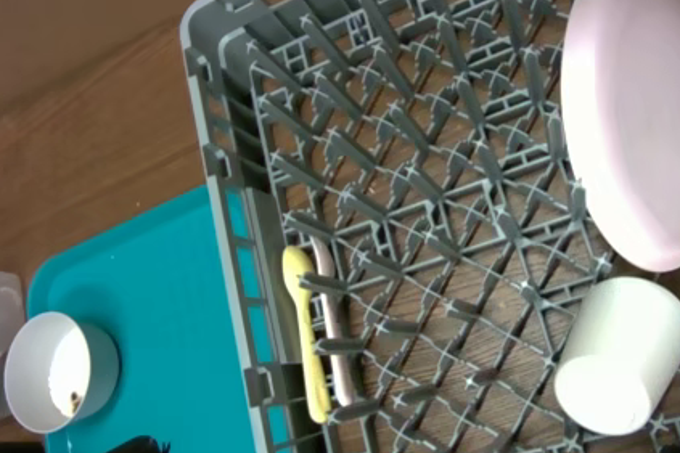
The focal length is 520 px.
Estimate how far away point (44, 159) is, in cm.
63.8
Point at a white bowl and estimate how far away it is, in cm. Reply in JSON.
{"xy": [63, 355], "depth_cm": 56.3}
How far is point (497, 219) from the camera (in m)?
0.409
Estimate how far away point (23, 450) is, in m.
0.559
